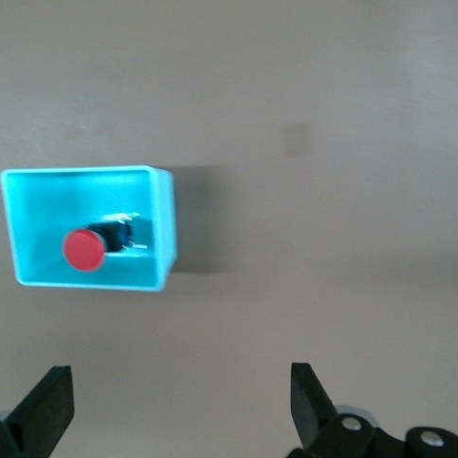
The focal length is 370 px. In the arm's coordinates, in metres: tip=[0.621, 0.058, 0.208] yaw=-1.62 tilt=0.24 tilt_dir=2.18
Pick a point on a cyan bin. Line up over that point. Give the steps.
Cyan bin: at (164, 229)
Going straight down, the gripper lands at: (238, 244)
Error right in the picture ≈ -0.062 m
Error up in the picture ≈ 0.024 m
Picture right, in the arm's axes = (cos(yaw), sin(yaw)) = (cos(-1.62), sin(-1.62)) = (-0.049, -0.999)
Picture up, in the arm's axes = (-sin(yaw), cos(yaw)) = (0.999, -0.049)
Move = error right × picture right + error up × picture up = -0.062 × (-0.049, -0.999) + 0.024 × (0.999, -0.049) = (0.027, 0.061) m
Goal = tip + move = (0.621, 0.058) + (0.027, 0.061) = (0.648, 0.119) m
Length of the move = √(0.027² + 0.061²) = 0.067 m
Lined up already (within 0.02 m)? 0.067 ≥ 0.02, so no
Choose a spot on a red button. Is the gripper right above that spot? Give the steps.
Red button: at (84, 251)
Going straight down, the gripper lands at: (238, 244)
Error right in the picture ≈ -0.125 m
Error up in the picture ≈ 0.011 m
Picture right, in the arm's axes = (cos(yaw), sin(yaw)) = (cos(-1.62), sin(-1.62)) = (-0.049, -0.999)
Picture up, in the arm's axes = (-sin(yaw), cos(yaw)) = (0.999, -0.049)
Move = error right × picture right + error up × picture up = -0.125 × (-0.049, -0.999) + 0.011 × (0.999, -0.049) = (0.017, 0.124) m
Goal = tip + move = (0.621, 0.058) + (0.017, 0.124) = (0.638, 0.182) m
Length of the move = √(0.017² + 0.124²) = 0.125 m
Lined up (within 0.02 m)? 0.125 ≥ 0.02, so no
